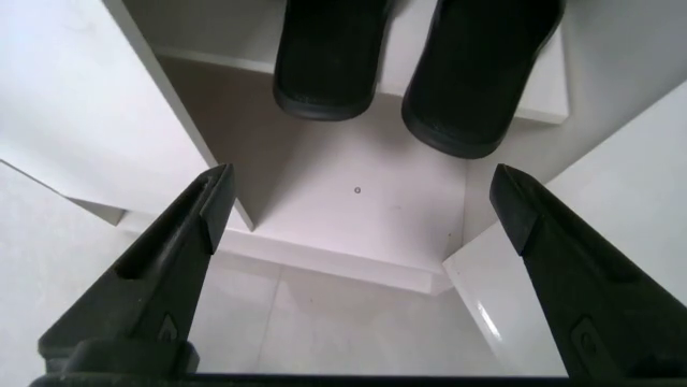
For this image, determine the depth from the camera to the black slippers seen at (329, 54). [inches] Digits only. 9.9
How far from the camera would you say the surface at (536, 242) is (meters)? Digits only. 0.101
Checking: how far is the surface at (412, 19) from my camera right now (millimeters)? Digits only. 270
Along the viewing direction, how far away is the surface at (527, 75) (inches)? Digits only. 9.7
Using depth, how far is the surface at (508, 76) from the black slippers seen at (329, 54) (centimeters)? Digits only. 12.7
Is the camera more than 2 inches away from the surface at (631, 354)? yes
